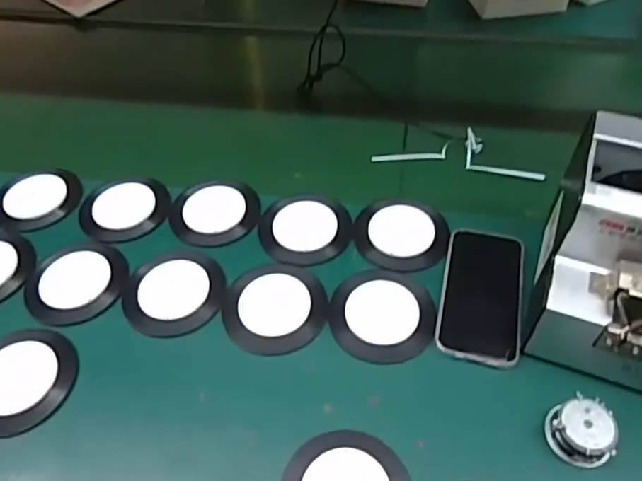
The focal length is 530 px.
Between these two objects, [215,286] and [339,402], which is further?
[215,286]

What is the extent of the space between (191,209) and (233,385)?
214 mm

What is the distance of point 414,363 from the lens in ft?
1.57

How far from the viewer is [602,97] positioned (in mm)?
928

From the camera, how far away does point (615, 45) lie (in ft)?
2.88

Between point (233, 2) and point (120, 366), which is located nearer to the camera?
point (120, 366)

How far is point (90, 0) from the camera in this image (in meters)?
0.95

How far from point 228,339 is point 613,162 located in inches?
15.14

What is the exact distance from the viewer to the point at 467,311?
507mm

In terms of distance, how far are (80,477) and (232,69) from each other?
0.87 metres

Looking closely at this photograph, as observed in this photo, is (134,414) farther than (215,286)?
No

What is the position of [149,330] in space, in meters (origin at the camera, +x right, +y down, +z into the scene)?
(-0.164, 0.087, 0.513)

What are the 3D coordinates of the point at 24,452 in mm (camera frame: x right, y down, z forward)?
(-248, 177, 446)

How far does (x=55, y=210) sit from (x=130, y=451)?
319 millimetres

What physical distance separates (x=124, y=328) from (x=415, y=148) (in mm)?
410

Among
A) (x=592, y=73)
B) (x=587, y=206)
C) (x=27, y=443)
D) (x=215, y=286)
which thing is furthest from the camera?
(x=592, y=73)

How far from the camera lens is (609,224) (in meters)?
0.41

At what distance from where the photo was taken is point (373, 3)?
933mm

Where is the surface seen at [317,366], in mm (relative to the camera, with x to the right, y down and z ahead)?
(-3, 115, 487)

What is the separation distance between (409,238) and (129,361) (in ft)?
0.99

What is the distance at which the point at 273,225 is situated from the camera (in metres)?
0.58

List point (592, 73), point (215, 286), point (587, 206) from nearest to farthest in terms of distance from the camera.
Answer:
point (587, 206) → point (215, 286) → point (592, 73)

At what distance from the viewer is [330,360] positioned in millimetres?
489
